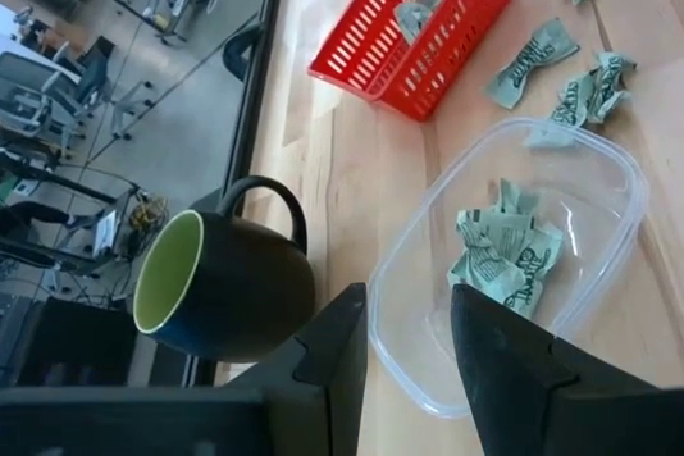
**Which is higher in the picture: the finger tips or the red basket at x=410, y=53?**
In the picture, the red basket at x=410, y=53 appears higher than the finger tips.

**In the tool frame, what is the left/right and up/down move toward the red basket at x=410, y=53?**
Go 0.014 m right and 0.072 m up.

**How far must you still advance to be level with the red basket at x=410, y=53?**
0.203 m along the approach axis.

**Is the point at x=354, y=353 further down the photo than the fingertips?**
Yes.

